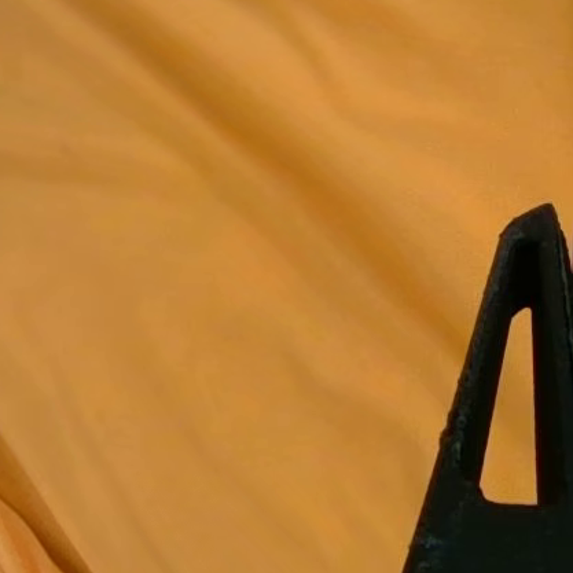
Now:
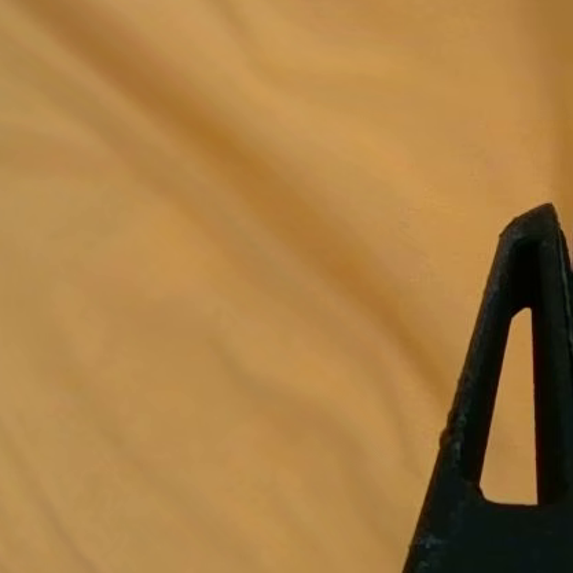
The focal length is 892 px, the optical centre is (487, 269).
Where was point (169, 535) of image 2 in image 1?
[236, 526]
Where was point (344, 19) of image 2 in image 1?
[417, 71]
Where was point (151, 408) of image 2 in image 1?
[226, 410]
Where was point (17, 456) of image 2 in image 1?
[99, 451]
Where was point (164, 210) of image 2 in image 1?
[247, 233]
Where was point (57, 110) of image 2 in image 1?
[152, 141]
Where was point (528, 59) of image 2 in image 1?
out of view
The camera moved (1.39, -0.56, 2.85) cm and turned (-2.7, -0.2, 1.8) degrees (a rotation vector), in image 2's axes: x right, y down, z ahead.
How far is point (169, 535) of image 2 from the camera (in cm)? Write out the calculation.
Same point in image 1: (236, 526)
Lens distortion: small
Without the rotation = (236, 526) rotated by (2.7, 0.2, -1.8) degrees = (250, 488)
Shift in x = 250 - 169 = 81 px
Pixels from centre = 250 - 487 = -237 px
Depth = (focal length * move right - pixels from centre * move ahead) / shift = (892 * 1.39 - (-237) * 2.85) / 81 = (1239.88 - (-675.45)) / 81 = 1915.33 / 81 = 23.6 cm
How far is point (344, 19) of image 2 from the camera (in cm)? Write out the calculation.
Same point in image 1: (417, 71)
Lens distortion: small
Without the rotation = (417, 71) rotated by (2.7, 0.2, -1.8) degrees = (412, 29)
Shift in x = 412 - 344 = 68 px
Pixels from centre = 412 - 487 = -75 px
Depth = (focal length * move right - pixels from centre * move ahead) / shift = (892 * 1.39 - (-75) * 2.85) / 68 = (1239.88 - (-213.75)) / 68 = 1453.63 / 68 = 21.4 cm
